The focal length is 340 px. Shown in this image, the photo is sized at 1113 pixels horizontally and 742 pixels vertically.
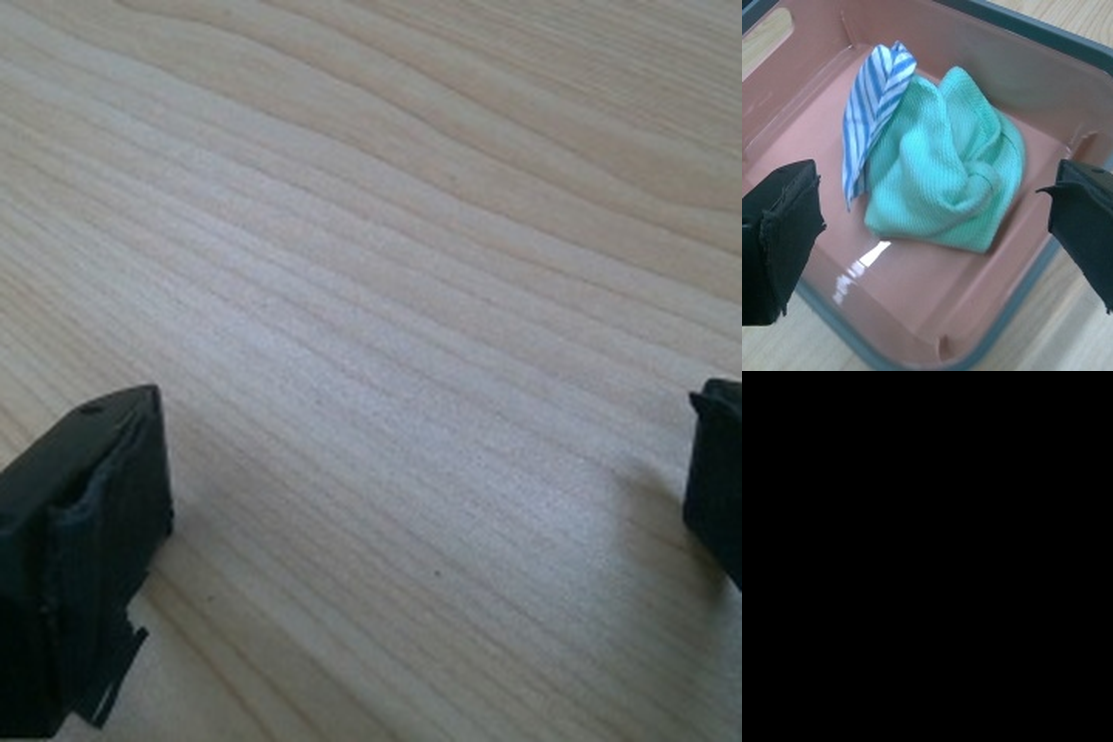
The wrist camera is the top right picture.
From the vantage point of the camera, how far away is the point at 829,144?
28.9cm

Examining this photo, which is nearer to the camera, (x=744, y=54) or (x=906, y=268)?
(x=906, y=268)

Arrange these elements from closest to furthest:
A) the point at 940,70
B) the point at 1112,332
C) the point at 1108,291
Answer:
the point at 1108,291 < the point at 1112,332 < the point at 940,70

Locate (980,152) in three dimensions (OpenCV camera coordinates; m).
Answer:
(0.038, -0.024, 0.246)

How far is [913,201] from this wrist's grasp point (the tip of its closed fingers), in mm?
114

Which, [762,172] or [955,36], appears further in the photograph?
[762,172]

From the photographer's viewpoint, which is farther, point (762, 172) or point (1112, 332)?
point (762, 172)

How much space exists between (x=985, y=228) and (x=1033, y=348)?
79 millimetres

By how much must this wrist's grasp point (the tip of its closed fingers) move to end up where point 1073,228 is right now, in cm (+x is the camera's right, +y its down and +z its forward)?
(3.7, 1.0, -1.5)

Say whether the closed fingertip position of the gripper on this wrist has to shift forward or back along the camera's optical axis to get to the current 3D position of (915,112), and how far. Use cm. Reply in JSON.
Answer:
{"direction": "forward", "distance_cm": 12.6}

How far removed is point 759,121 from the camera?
0.294 metres

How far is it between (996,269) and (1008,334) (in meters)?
0.041

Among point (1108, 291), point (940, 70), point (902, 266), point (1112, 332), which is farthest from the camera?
point (940, 70)

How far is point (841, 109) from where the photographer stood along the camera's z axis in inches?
11.82

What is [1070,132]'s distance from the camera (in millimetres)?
247

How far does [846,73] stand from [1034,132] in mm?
179

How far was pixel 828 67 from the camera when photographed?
320 mm

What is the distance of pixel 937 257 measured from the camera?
0.795 feet

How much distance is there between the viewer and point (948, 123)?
0.231 m

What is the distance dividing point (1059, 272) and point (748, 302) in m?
0.199

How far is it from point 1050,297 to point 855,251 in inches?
5.49

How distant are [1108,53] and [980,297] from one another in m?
0.167

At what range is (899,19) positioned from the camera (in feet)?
0.882

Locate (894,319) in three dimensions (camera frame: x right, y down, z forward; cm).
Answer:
(-2.3, 9.2, 23.0)

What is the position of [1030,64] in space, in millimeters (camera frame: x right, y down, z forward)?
(68, -81, 226)

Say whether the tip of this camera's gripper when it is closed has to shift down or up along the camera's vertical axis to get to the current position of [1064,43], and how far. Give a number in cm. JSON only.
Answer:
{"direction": "up", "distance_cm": 8.5}

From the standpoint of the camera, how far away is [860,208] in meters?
0.264
